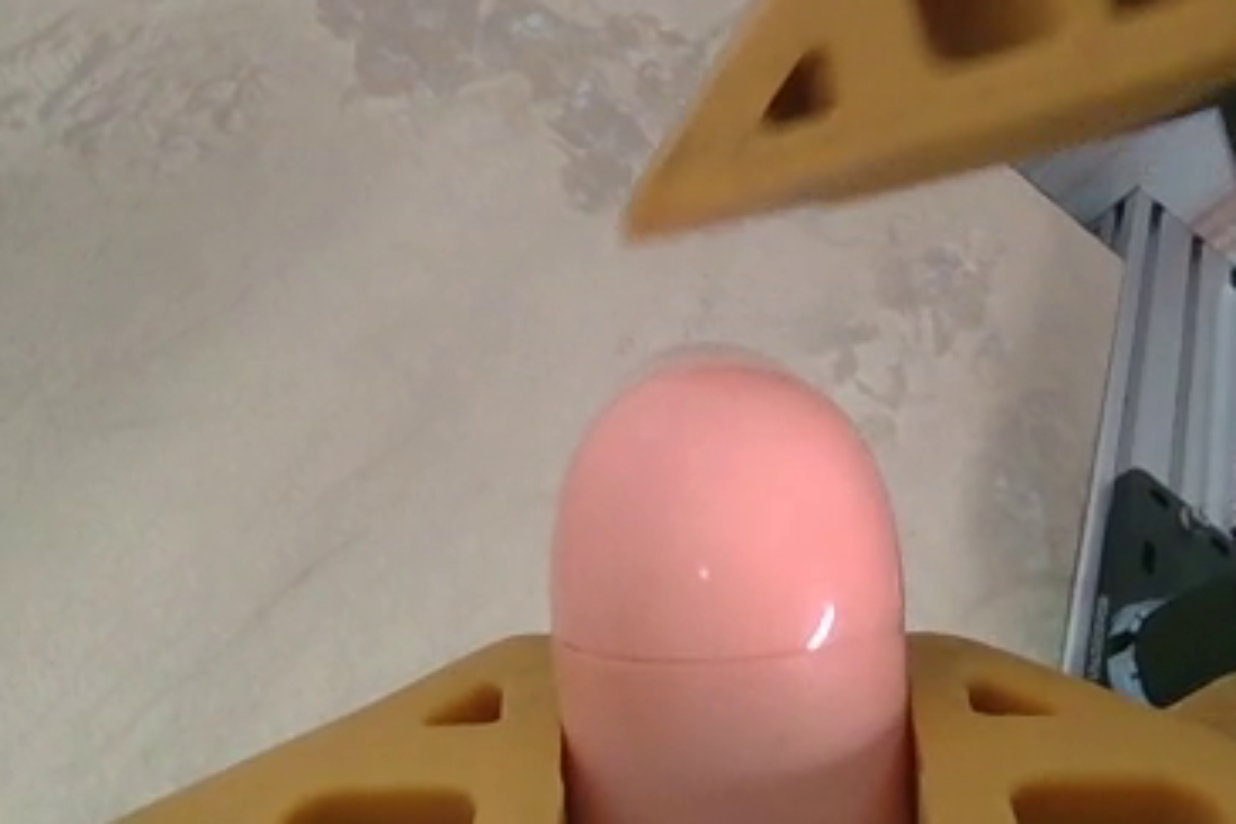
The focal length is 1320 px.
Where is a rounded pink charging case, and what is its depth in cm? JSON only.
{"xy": [727, 585], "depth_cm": 7.0}
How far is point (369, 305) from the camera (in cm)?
40.1
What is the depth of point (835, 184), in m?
0.099
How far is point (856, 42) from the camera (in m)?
0.093
